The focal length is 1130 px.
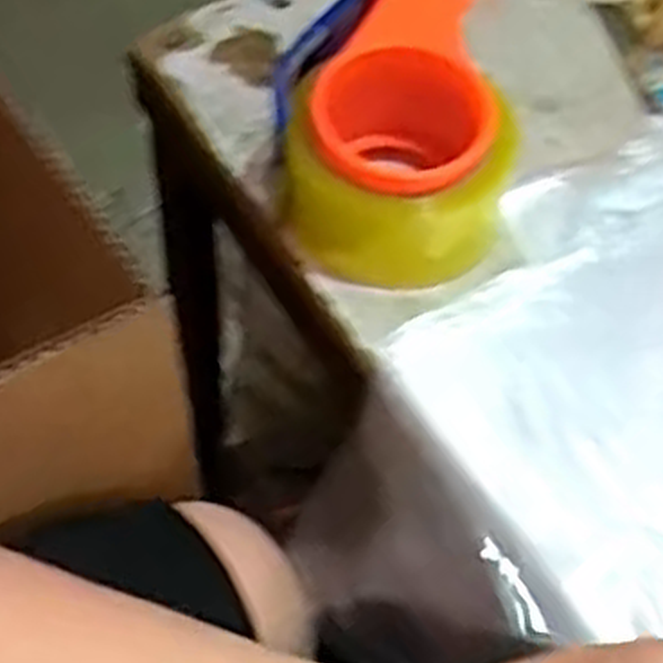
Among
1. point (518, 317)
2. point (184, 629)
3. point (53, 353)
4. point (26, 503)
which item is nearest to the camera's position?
point (184, 629)

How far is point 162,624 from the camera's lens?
336mm

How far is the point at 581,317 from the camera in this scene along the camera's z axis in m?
0.498

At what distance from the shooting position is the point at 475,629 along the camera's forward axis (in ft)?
1.431

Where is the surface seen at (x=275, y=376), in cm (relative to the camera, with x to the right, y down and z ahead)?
(-6.0, 4.9, 122.4)

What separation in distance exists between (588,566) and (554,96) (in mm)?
275

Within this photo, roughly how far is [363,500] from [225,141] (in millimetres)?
200

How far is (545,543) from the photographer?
0.441 metres

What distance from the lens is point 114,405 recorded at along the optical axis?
442 millimetres

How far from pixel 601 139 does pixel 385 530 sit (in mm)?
241

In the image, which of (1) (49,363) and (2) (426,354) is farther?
(2) (426,354)

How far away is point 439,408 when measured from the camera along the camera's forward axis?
0.474 metres

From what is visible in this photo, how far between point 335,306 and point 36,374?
0.152m

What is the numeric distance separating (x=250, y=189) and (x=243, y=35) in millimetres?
108

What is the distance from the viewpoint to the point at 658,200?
21.54 inches

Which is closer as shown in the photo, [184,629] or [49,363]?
[184,629]

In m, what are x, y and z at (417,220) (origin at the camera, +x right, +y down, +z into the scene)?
(0.039, -0.050, 0.514)

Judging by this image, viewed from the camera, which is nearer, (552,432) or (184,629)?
(184,629)

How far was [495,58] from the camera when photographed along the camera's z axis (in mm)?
626

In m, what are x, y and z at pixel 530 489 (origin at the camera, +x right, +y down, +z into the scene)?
(0.081, 0.064, 0.453)

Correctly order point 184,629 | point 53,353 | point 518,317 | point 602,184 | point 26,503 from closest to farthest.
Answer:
point 184,629 < point 53,353 < point 26,503 < point 518,317 < point 602,184

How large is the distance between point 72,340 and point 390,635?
172 mm

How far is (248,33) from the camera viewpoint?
62.2cm
